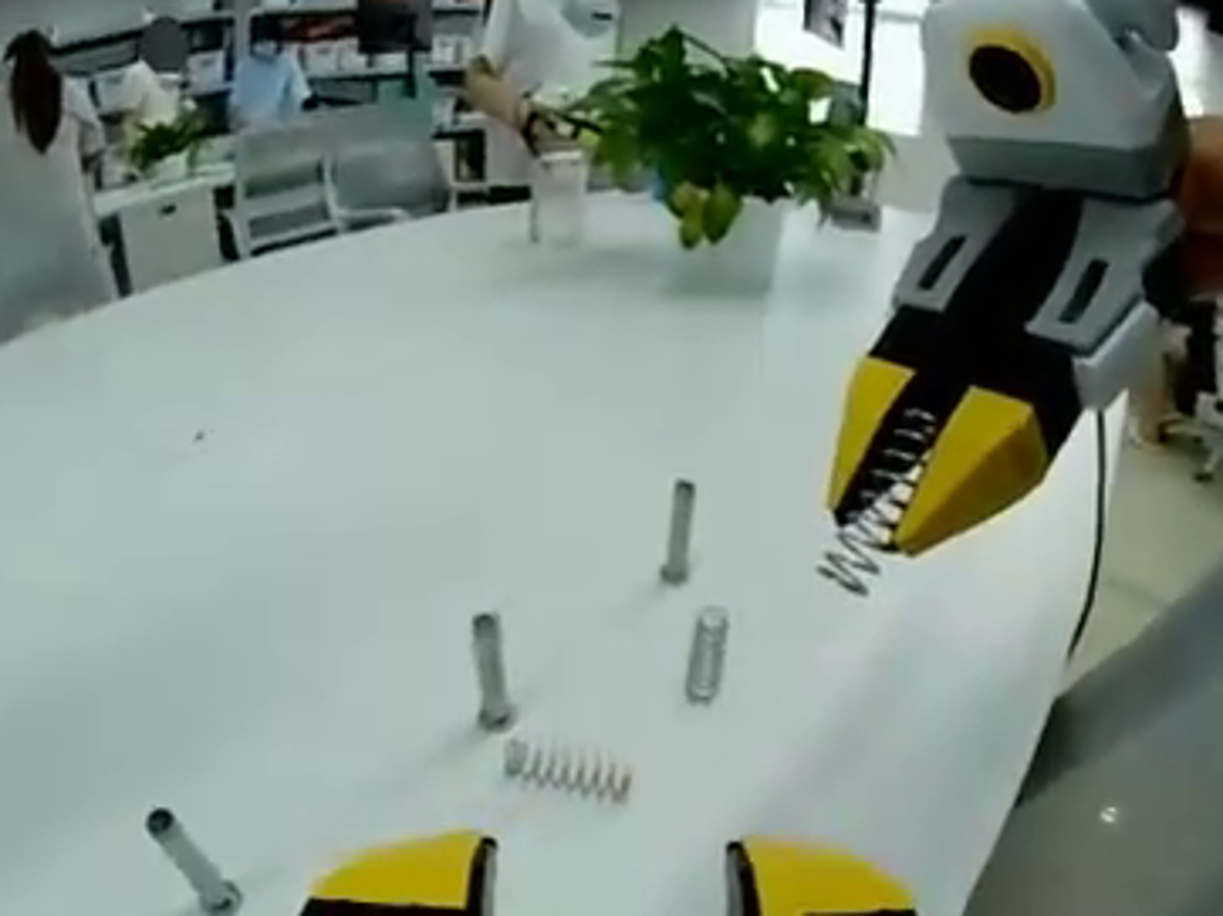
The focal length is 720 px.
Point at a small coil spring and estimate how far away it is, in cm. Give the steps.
Position in the image: (555, 768)
Endpoints: (505, 755), (630, 783)
Size in the image = √((630 − 505)² + (783 − 755)²) = 128 px
Actual size ≈ 5.3 cm
Depth = focal length × actual size / size in the image = 720 × 5.3 / 128 = 29.8 cm
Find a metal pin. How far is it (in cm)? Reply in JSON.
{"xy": [217, 897], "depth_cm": 20.3}
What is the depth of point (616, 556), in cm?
40.8
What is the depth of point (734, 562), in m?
0.409
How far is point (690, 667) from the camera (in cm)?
33.0
